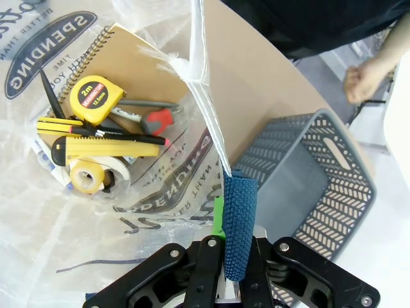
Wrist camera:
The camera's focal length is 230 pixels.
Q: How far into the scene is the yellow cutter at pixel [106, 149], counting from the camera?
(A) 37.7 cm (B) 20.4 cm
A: B
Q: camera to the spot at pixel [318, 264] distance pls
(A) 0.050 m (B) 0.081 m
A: B
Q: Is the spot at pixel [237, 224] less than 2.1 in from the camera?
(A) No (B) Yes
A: A
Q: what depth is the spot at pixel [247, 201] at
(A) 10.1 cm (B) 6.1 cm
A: A
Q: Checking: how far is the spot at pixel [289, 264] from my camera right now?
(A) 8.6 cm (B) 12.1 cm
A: A
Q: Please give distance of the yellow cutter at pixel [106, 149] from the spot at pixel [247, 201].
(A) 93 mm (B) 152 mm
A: B
